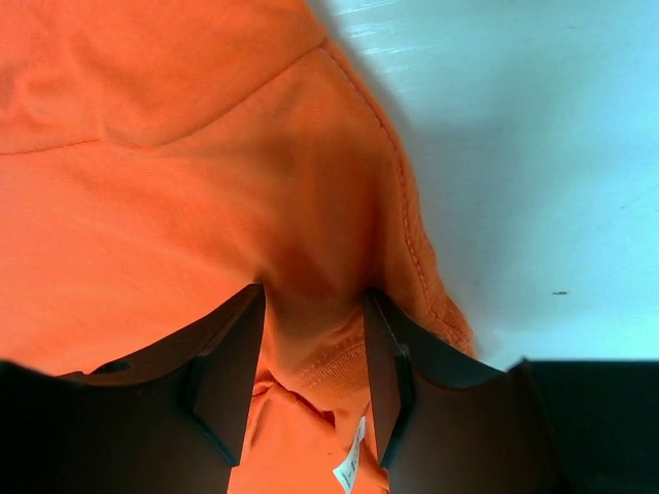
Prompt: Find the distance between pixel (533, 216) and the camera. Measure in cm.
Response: 11.7

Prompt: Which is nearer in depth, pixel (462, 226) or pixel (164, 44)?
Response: pixel (164, 44)

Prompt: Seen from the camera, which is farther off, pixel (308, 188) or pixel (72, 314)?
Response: pixel (72, 314)

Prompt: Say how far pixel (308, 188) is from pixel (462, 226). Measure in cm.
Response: 4.9

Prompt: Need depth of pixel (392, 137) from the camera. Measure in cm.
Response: 10.9

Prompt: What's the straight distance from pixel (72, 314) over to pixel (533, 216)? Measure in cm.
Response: 19.5

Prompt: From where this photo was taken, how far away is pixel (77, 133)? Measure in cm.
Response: 12.7

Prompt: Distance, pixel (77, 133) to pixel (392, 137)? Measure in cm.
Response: 9.9

